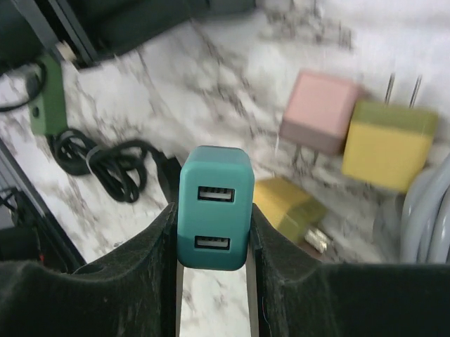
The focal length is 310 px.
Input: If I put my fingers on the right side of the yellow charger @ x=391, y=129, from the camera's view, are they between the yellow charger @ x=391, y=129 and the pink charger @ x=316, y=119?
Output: no
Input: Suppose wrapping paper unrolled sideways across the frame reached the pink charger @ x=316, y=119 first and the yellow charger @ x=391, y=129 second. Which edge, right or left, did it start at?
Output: left
